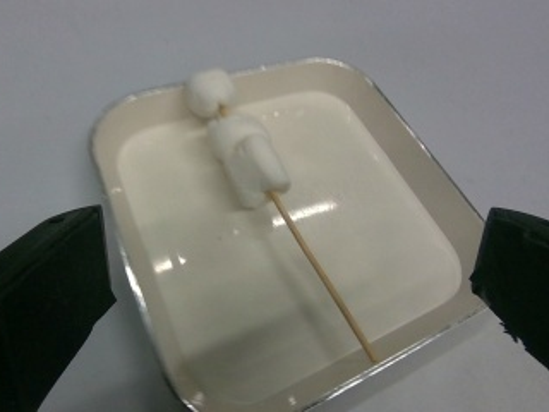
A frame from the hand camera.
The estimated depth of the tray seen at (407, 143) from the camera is 7.7 in.
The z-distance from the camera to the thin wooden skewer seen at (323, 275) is 6.3 in.
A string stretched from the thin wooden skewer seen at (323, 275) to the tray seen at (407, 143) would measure 3.4 in.
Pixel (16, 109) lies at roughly 7.1 in from the camera.
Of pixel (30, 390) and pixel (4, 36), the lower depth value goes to pixel (30, 390).
